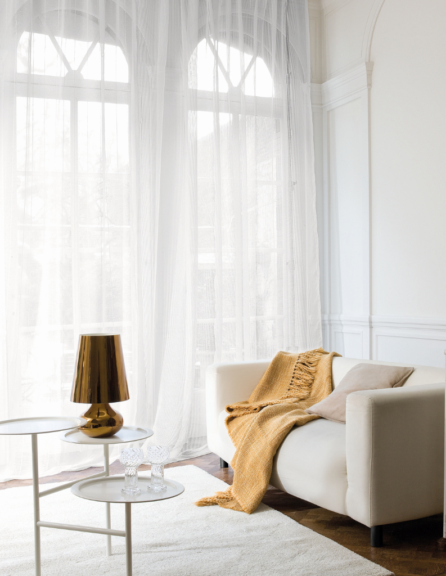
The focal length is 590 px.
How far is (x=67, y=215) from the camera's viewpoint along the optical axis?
3.61 metres

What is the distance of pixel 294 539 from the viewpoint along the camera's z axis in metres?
2.37

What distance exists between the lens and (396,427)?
226 centimetres

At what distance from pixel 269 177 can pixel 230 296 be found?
0.90m

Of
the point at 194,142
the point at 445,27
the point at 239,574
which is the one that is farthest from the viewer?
the point at 194,142

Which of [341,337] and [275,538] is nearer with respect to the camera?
[275,538]

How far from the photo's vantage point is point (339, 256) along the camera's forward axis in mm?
4352

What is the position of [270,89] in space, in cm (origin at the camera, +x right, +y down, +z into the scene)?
(34, -143, 426)

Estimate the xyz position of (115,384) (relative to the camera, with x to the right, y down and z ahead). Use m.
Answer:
(-0.39, 0.35, 2.15)

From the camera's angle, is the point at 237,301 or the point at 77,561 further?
the point at 237,301

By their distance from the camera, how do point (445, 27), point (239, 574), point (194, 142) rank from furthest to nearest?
point (194, 142), point (445, 27), point (239, 574)

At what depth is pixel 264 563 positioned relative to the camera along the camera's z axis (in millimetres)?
2154

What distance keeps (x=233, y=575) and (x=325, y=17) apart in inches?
155

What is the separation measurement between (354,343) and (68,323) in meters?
1.96

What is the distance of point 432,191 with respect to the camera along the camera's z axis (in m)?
3.45

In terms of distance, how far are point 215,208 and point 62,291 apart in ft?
3.78

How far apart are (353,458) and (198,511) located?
0.85 meters

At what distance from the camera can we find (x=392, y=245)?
378cm

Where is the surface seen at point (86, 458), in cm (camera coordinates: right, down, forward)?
(-83, 104, 361)

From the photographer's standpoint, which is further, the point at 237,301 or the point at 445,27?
the point at 237,301

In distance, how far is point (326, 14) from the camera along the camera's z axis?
4449 mm

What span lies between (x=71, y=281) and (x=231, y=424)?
1.34 m

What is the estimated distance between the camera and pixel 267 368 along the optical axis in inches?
134
